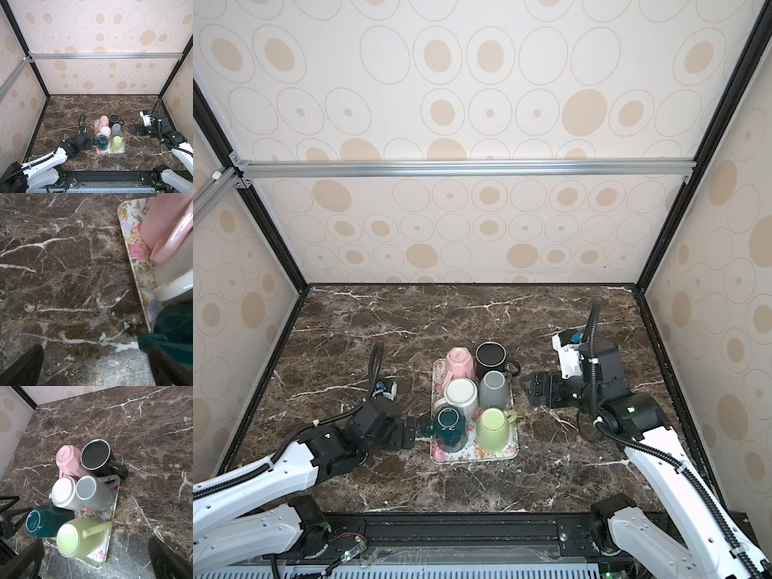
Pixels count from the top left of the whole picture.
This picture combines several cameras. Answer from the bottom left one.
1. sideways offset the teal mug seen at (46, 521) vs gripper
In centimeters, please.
left by 12 cm
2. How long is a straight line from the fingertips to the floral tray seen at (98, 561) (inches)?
9 in
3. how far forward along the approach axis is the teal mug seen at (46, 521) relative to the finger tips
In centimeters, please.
13 cm
